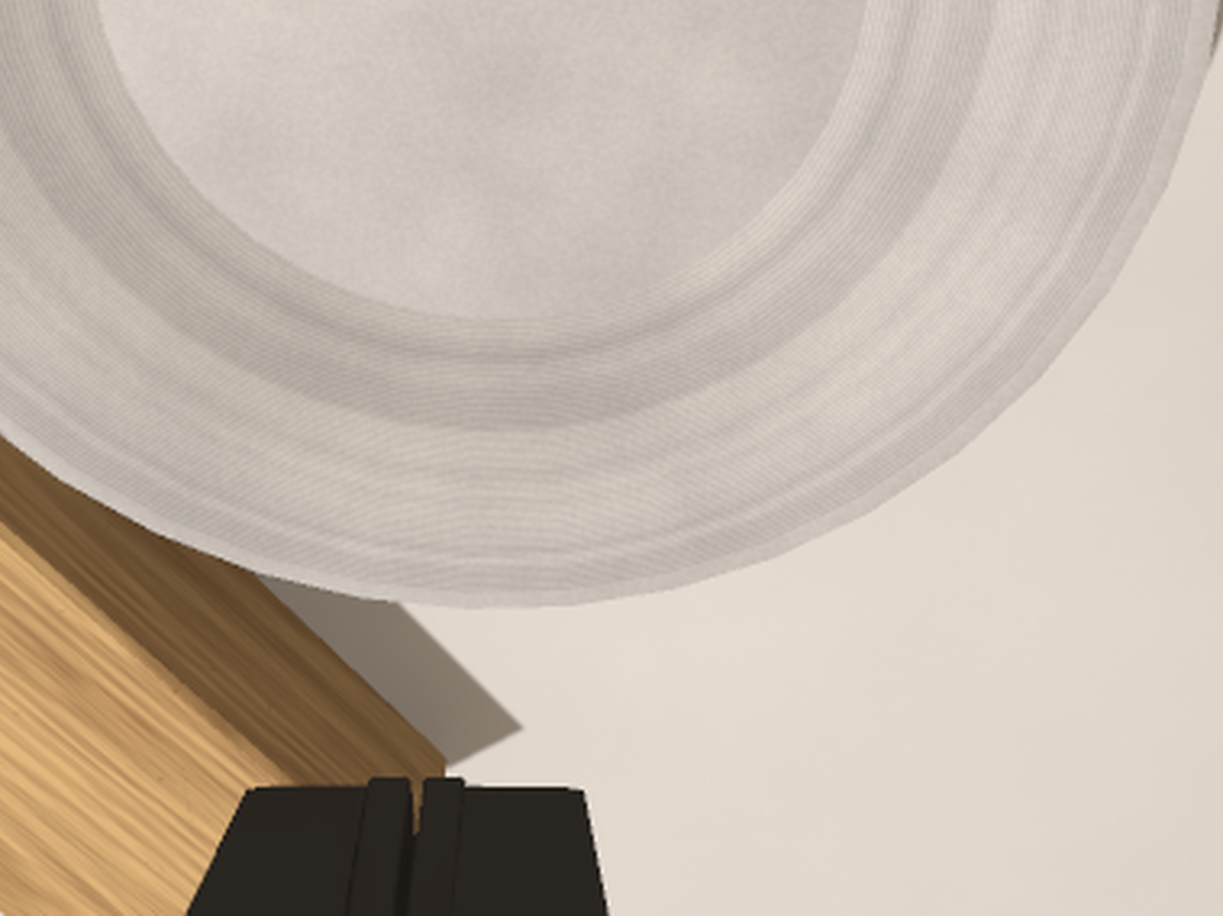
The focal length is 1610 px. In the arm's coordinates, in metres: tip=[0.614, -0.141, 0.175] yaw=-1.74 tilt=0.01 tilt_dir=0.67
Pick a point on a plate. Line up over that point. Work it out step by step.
Plate: at (472, 120)
Going straight down, the gripper lands at: (526, 41)
Gap right in the image ≈ -0.007 m
Gap up in the image ≈ -0.011 m
Image right, in the arm's axes = (cos(yaw), sin(yaw)) = (cos(-1.74), sin(-1.74)) = (-0.168, -0.986)
Image up, in the arm's axes = (-sin(yaw), cos(yaw)) = (0.986, -0.168)
Move = gap right · image right + gap up · image up = -0.007 · (-0.168, -0.986) + (-0.011) · (0.986, -0.168) = (-0.010, 0.009) m
New position = tip + move = (0.614, -0.141) + (-0.010, 0.009) = (0.604, -0.132) m
Length of the move = √((-0.010)² + 0.009²) = 0.013 m
Lined up before moving (within 0.02 m)? 0.013 < 0.02, so yes
